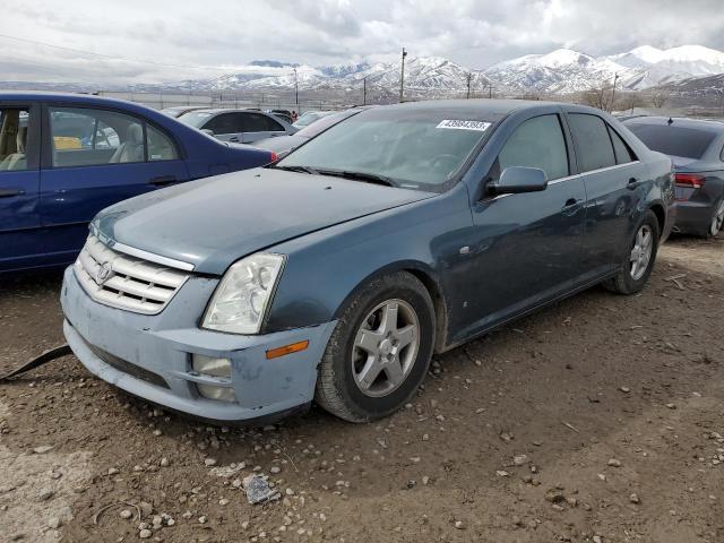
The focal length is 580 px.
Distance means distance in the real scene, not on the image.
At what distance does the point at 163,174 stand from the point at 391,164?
2.13m

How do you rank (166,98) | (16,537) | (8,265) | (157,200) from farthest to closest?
(166,98) > (8,265) > (157,200) > (16,537)

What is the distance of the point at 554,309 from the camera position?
14.8ft

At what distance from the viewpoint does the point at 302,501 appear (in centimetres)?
229

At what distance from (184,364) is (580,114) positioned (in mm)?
3307

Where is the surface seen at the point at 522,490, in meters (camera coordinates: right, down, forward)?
(0.66, 0.90, 2.40)

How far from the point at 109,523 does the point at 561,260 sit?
2.93 meters

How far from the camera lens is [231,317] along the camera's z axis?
2340mm

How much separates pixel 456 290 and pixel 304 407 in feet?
3.39

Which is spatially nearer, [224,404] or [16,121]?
[224,404]

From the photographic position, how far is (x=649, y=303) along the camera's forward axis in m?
4.71

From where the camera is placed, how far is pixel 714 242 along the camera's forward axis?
7.03 meters

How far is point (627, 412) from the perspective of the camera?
305cm

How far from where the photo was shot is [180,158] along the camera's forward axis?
4762mm

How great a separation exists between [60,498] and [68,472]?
16cm

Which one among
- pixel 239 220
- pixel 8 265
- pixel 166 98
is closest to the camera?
pixel 239 220

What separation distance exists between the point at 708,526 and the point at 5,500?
268 centimetres

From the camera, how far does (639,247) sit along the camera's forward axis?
4.80 metres

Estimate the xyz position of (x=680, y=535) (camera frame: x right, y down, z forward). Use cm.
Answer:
(119, 99, 218)

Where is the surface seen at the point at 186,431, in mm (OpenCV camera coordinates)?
(-812, 739, 2701)

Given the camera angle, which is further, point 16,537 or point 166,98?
point 166,98

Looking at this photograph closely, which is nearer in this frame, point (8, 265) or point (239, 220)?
point (239, 220)

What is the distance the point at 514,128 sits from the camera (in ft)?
11.4
